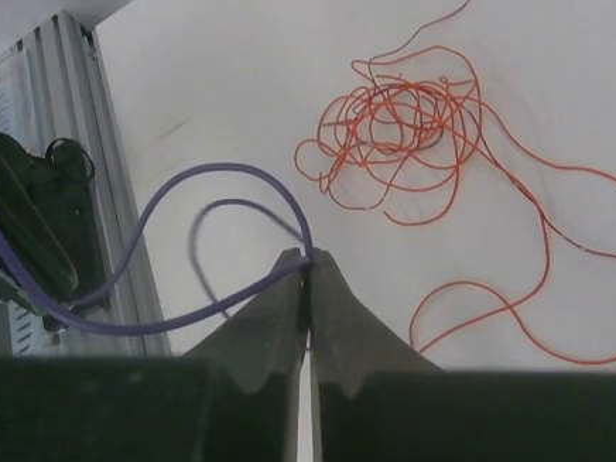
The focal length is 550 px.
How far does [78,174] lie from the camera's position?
0.56m

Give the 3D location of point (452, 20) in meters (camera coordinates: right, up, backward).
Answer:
(0.123, 0.179, -0.457)

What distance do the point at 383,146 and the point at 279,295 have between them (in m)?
0.35

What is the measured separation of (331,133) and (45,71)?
1.326ft

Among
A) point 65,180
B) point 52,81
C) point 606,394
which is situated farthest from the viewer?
point 52,81

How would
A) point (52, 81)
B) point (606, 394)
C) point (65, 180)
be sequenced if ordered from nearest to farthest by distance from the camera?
point (606, 394) → point (65, 180) → point (52, 81)

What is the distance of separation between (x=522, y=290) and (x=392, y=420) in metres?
0.37

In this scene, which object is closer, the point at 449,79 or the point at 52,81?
the point at 449,79

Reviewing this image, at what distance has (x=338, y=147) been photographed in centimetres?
46.3

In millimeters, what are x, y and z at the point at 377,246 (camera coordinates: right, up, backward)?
(54, -11, -423)

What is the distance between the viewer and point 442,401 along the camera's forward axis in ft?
0.10

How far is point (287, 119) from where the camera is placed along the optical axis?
1.610 feet

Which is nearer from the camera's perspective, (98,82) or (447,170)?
(447,170)

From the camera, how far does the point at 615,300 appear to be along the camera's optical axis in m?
0.35

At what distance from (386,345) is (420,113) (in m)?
0.38

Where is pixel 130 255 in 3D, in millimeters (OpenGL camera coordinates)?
(-164, -21, -514)

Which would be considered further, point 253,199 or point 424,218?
point 253,199

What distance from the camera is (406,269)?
0.41m

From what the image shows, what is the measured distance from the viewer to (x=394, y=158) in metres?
0.44

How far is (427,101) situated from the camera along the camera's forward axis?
0.44m

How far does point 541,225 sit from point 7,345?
0.50 metres

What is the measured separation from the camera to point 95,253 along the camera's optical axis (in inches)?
20.58

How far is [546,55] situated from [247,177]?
26.2cm
